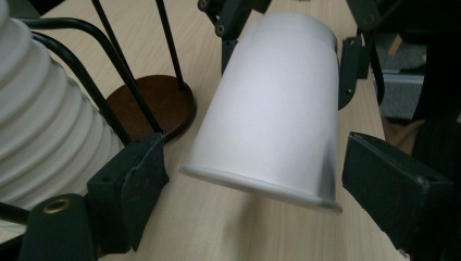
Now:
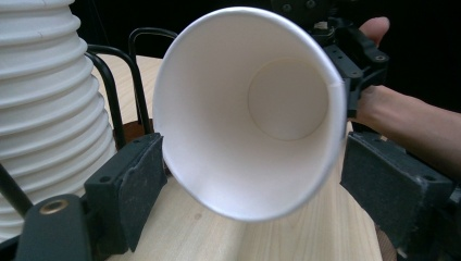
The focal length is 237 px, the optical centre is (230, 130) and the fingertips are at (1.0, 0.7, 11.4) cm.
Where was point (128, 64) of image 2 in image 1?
[94, 37]
